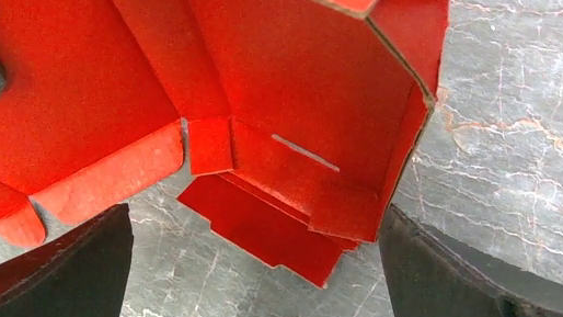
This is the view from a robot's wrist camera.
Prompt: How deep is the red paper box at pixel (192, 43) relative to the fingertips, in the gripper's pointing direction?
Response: approx. 5.7 cm

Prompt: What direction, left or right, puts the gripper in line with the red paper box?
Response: left

